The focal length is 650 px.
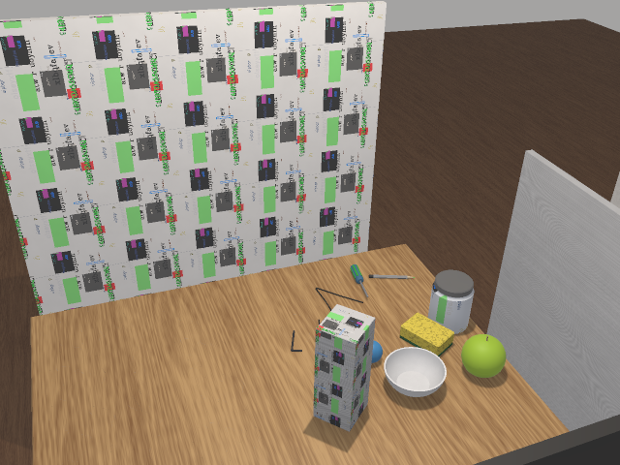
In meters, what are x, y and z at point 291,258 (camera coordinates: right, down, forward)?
(-0.051, 0.070, 1.779)

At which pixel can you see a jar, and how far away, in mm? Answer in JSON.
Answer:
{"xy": [451, 299], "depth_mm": 1253}

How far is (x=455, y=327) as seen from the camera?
50.69 inches

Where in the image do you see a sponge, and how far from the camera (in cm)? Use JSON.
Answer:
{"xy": [426, 334], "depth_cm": 125.3}

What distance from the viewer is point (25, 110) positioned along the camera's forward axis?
53.19 inches

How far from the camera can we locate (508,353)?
1809mm

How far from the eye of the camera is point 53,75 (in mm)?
1333

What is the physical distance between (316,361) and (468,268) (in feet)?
6.033

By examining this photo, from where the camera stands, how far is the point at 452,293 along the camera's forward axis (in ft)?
4.087

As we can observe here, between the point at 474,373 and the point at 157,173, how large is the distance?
83.5 centimetres

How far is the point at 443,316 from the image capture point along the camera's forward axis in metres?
1.278

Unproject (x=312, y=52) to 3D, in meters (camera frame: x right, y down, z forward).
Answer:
(0.006, -0.413, 1.494)

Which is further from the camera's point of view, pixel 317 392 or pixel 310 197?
pixel 310 197

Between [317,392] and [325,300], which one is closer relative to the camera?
[317,392]

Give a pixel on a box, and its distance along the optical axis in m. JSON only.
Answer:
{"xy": [343, 366], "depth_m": 1.024}

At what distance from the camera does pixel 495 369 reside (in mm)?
1163

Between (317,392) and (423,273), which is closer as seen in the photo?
(317,392)

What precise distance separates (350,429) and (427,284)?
0.460 metres

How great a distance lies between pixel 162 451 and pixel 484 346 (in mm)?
584

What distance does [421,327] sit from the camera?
1.270 meters

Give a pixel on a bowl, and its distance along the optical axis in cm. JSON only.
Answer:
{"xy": [415, 371], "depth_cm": 120.8}
